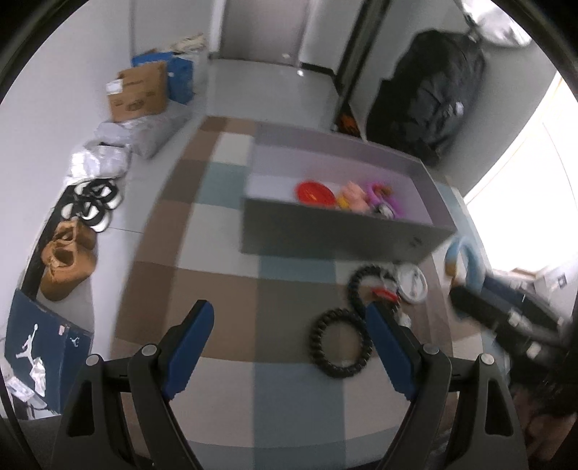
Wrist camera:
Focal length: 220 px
depth to the spot at pixel (255, 427) (cm) ... 10.9
distance the spot at pixel (282, 127) to the large black bag near (430, 100) (cm) ... 41.9
the spot at pixel (264, 145) z distance from camera (cm) ... 19.1
measured distance the cardboard box near (139, 92) to the red disc near (314, 191) (cm) ... 96.8
closer one (the large black bag near (430, 100), the checked cloth near (223, 289)) ... checked cloth
the red disc near (314, 191) observed depth (cm) ... 21.7
